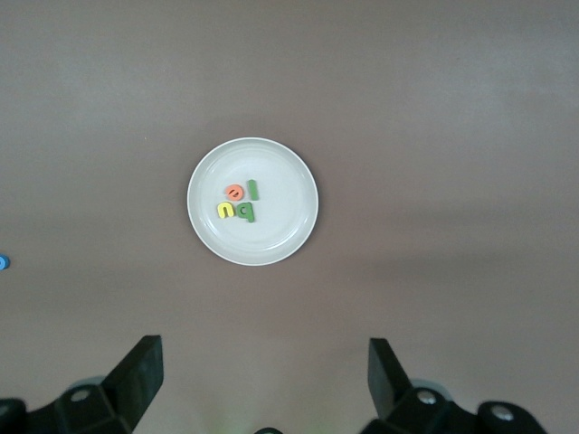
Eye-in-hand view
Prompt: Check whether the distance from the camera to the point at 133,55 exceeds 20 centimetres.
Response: Yes.

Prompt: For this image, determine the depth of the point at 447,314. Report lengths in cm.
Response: Roughly 59.9 centimetres.

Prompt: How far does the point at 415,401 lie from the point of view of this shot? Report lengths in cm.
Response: The camera is 10.2 centimetres from the point at 415,401.

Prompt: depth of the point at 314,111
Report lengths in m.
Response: The depth is 0.524 metres.

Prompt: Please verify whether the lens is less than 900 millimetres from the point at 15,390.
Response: Yes.

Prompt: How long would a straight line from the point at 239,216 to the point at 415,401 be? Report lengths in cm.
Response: Roughly 46.9 centimetres in a straight line.

